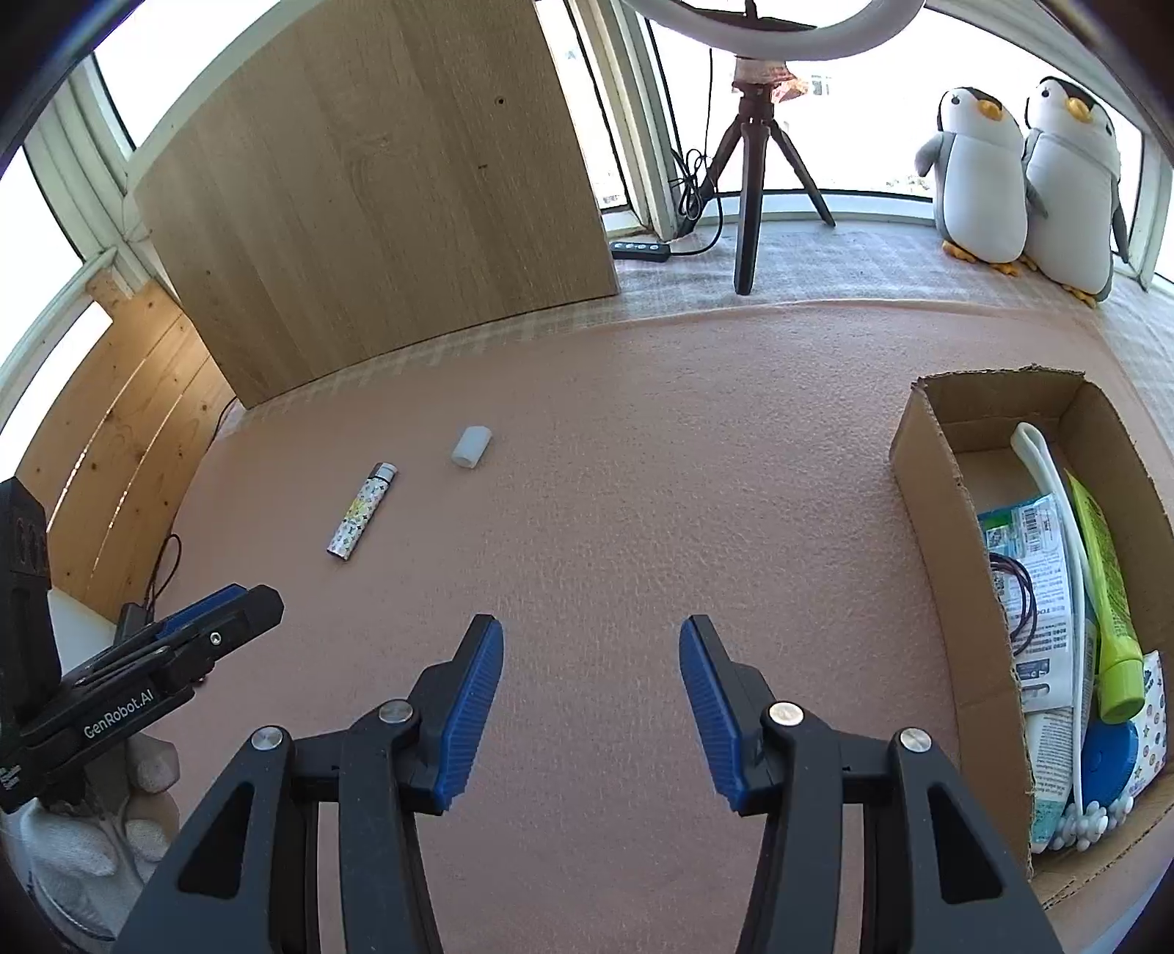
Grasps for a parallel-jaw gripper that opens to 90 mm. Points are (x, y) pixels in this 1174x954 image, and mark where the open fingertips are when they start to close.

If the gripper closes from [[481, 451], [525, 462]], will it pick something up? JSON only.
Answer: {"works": false, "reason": "finger_hits_object"}

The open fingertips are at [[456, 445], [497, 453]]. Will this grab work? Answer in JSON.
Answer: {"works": true}

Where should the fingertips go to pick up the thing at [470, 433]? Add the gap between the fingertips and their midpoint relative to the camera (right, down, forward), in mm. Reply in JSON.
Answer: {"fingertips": [[435, 478], [517, 423]], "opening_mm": 70, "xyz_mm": [-81, -43, 315]}

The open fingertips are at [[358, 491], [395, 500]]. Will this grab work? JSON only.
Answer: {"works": true}

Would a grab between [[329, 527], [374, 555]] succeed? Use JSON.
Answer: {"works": true}

